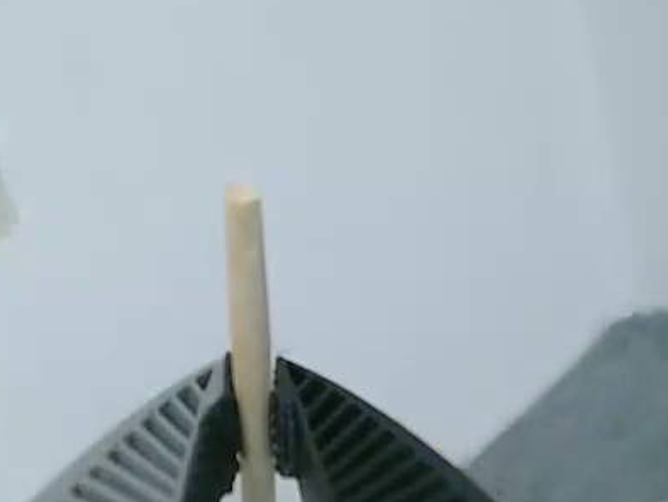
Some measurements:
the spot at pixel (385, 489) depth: 97 millimetres
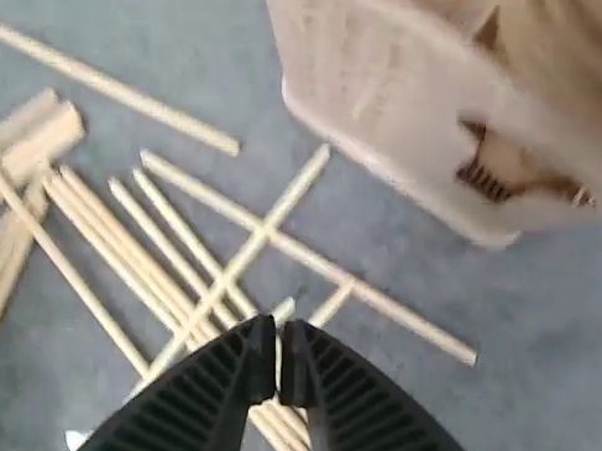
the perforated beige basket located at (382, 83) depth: 180 millimetres
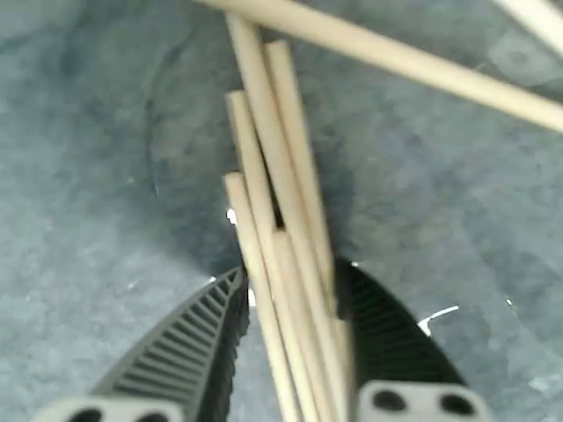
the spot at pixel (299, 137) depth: 95 millimetres
